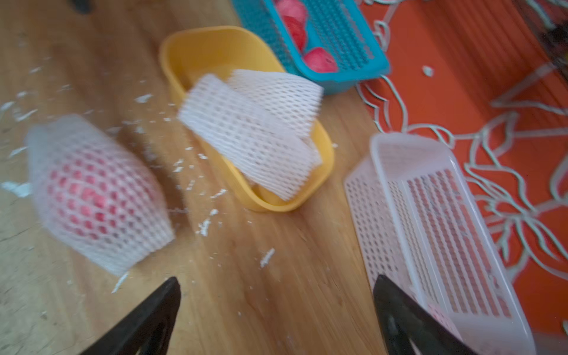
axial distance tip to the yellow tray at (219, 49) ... 0.286 meters
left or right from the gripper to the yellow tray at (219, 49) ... left
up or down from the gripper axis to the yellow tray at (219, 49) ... up
